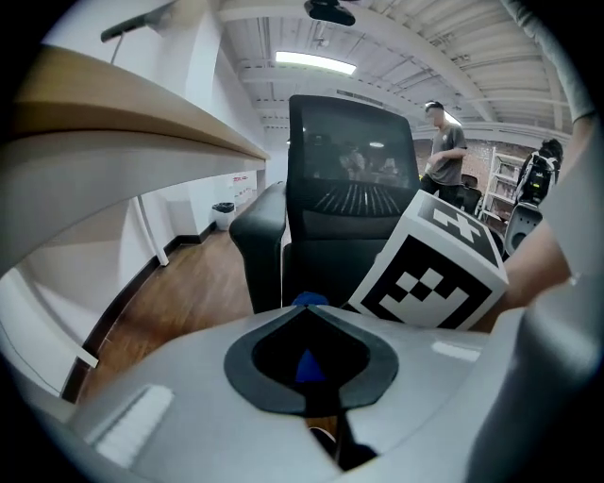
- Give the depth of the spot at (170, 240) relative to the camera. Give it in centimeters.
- About 107.4 centimeters.
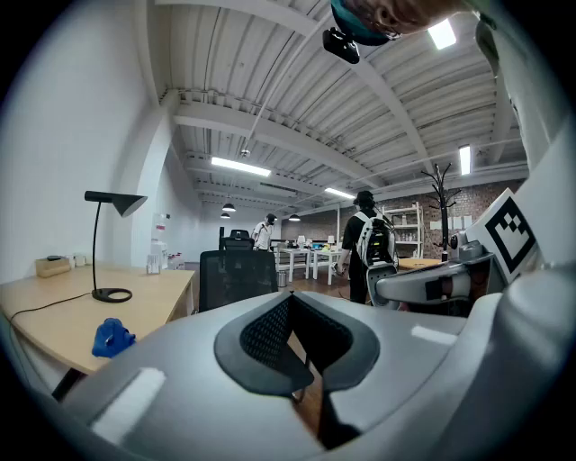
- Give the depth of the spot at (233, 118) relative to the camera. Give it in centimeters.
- About 159.8 centimeters.
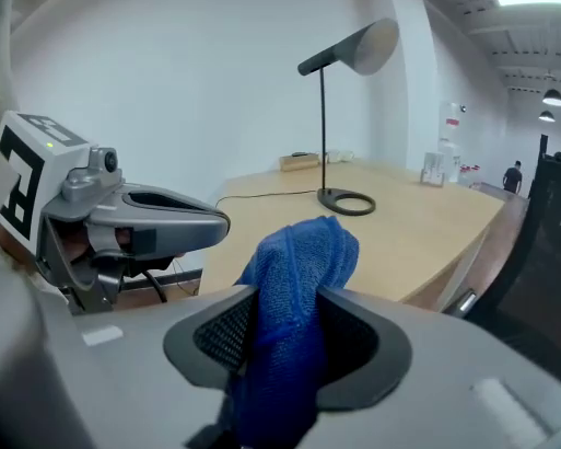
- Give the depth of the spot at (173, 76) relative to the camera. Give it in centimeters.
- About 66.4 centimeters.
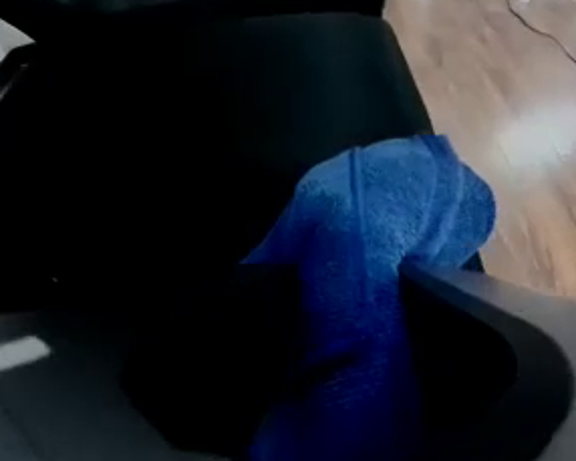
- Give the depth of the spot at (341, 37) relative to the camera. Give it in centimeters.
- About 24.6 centimeters.
